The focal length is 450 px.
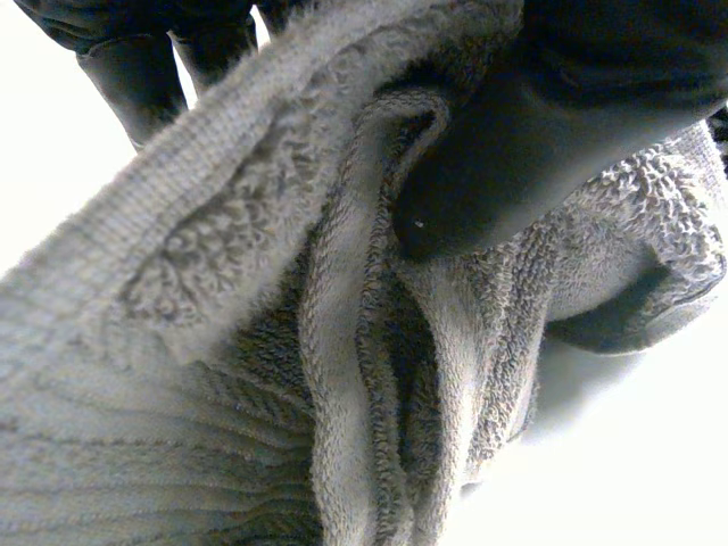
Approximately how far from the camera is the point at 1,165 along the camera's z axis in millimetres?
560

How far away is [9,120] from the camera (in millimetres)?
549

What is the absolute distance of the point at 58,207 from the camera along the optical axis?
1.968ft

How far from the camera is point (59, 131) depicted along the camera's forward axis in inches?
22.58

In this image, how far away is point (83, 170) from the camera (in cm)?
59.8

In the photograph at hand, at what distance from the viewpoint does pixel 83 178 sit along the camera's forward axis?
600 millimetres

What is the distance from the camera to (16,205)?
0.58m

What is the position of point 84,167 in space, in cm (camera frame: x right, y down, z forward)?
(-37.8, -14.7, 59.7)

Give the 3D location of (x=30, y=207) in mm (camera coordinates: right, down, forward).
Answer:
(-444, -92, 586)

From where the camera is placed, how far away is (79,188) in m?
0.60

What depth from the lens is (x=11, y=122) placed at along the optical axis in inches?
21.68

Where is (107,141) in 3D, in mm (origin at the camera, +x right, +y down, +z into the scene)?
(-348, -183, 599)
